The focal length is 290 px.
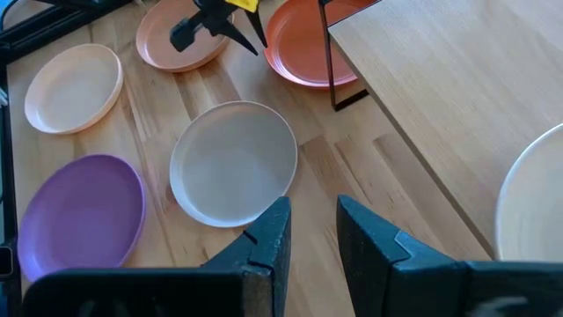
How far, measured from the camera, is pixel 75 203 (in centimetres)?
43.6

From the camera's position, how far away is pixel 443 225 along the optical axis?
0.343 meters

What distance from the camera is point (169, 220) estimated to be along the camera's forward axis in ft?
1.332

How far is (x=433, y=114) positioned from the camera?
24.0 centimetres

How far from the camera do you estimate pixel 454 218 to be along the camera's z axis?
344 millimetres

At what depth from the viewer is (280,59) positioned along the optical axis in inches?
18.18

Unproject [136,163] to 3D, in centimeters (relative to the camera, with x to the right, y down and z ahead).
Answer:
(-23.8, 0.7, 44.9)

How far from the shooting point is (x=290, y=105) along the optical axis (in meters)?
0.439

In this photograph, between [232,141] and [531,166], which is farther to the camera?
[232,141]

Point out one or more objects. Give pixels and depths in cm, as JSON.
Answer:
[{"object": "shelf", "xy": [422, 80], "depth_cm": 25.2}]

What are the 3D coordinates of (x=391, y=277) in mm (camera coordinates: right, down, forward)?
(22, 26, 61)

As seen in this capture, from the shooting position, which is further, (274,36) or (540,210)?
(274,36)

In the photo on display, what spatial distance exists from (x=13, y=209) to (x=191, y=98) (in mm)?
337

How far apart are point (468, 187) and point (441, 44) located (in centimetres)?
13.6

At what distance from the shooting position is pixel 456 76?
0.814 feet

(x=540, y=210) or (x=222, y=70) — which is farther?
(x=222, y=70)

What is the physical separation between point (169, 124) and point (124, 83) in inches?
5.54

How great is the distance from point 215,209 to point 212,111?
149 millimetres
